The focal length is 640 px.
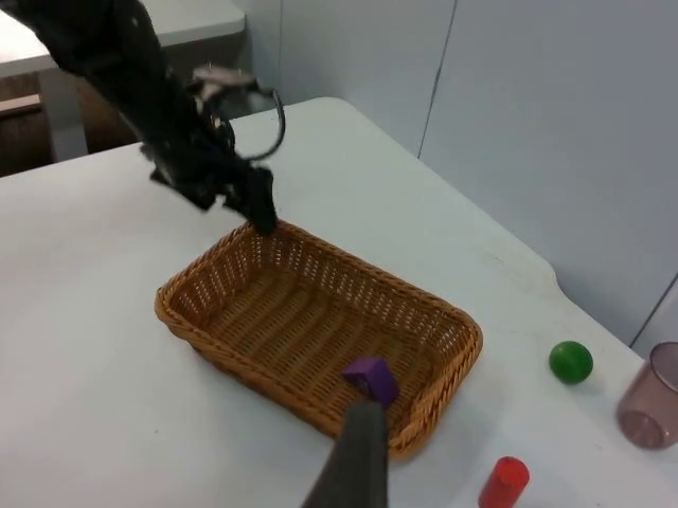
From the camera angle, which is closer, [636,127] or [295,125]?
[636,127]

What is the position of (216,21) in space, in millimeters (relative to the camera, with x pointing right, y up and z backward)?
(-232, 483, -1250)

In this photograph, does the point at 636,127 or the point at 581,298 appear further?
the point at 581,298

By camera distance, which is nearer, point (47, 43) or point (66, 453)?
point (47, 43)

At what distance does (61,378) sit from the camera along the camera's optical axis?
631mm

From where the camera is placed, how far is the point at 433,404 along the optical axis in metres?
0.589

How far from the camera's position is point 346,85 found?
1.099m

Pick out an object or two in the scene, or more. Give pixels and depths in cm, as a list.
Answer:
- white desk (94, 348): 66.1 cm

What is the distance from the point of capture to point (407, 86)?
3.207 ft

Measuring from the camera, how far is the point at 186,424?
610 mm

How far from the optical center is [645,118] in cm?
68.5

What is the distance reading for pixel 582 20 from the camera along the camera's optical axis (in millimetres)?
710

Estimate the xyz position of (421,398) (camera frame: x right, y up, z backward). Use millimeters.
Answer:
(83, -126, -647)

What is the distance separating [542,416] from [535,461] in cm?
5.7

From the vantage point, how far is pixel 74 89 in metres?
1.207

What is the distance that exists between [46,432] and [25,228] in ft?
0.965

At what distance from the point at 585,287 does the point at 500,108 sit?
255mm

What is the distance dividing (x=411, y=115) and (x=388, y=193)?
0.146 metres
